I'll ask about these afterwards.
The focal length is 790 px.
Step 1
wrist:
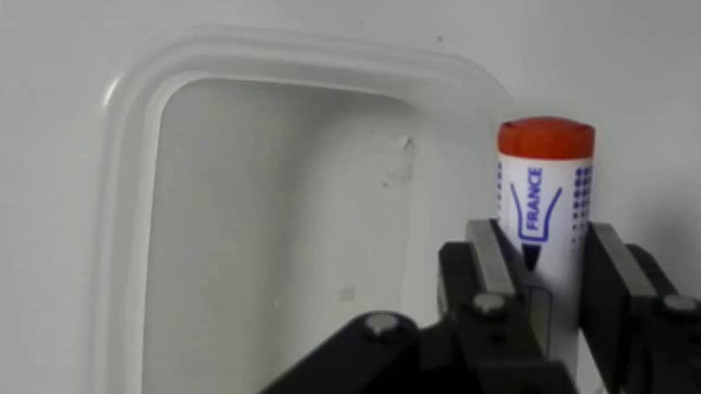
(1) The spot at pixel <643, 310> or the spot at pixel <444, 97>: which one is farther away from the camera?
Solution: The spot at pixel <444, 97>.
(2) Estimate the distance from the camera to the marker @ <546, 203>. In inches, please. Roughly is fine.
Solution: 6 inches.
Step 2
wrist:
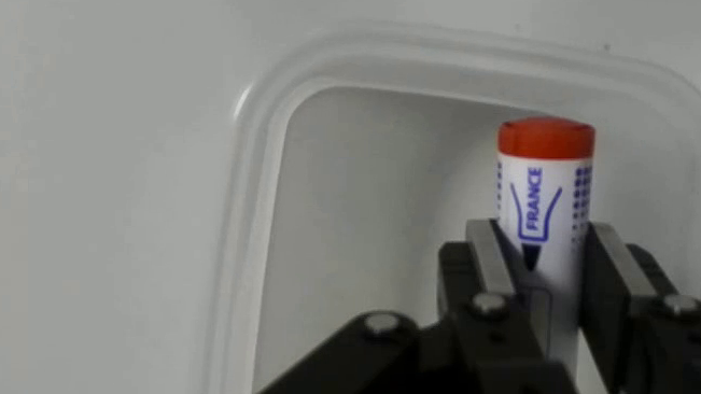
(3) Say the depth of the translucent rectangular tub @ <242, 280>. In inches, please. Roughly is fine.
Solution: 8 inches.
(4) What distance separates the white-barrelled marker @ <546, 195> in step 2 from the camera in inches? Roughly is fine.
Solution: 6 inches.
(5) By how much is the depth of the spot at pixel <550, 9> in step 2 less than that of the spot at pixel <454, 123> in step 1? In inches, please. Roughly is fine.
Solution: 2 inches.
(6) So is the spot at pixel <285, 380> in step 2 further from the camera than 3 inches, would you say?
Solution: Yes.
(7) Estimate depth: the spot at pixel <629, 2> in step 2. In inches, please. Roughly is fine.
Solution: 8 inches.
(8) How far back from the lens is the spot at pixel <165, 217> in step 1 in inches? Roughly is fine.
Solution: 10 inches.
